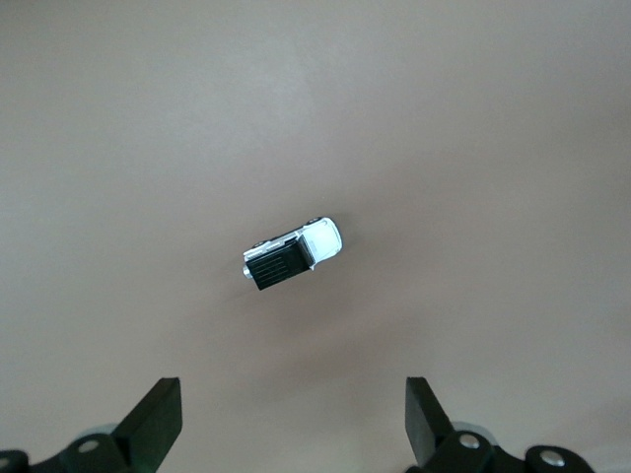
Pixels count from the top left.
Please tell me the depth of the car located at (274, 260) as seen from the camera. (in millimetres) 470 millimetres.
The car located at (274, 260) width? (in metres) 0.055 metres.
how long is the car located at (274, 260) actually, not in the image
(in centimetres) 13.4 centimetres.
